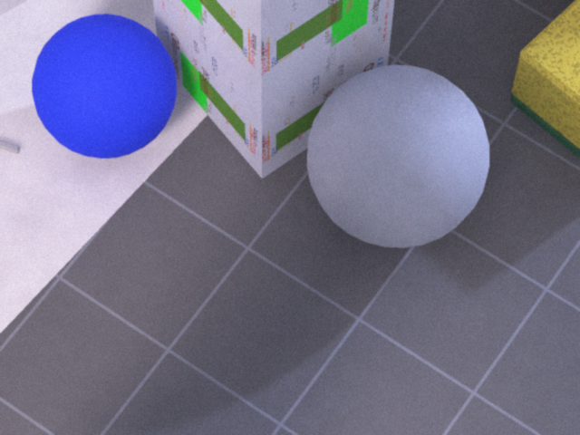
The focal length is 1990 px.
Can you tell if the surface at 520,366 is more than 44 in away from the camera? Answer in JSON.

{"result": false}

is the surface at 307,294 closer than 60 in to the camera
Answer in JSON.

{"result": true}

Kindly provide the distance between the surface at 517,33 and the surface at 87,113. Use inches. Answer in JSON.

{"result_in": 7.5}

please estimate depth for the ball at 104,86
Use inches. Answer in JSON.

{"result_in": 29.6}

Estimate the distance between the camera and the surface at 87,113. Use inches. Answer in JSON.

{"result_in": 29.7}

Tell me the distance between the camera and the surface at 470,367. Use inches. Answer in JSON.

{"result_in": 29.9}

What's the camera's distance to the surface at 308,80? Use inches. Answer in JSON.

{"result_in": 29.5}

